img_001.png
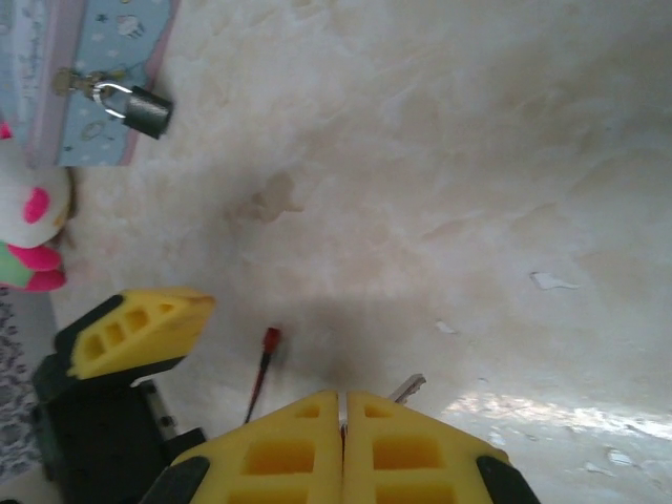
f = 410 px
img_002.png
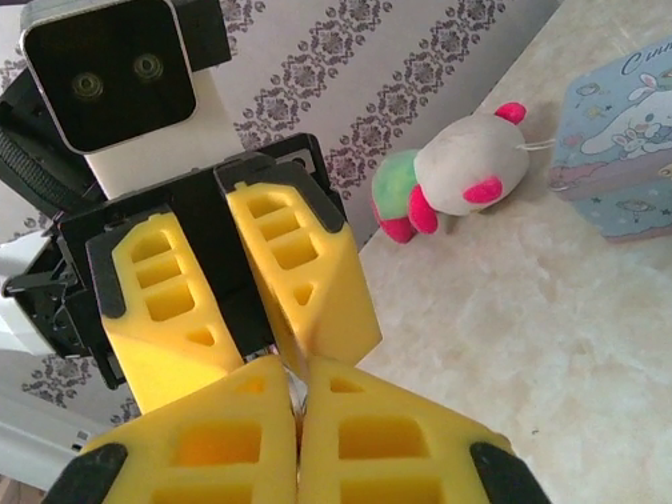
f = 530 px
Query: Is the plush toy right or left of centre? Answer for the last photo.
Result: right
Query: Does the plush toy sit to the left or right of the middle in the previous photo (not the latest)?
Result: left
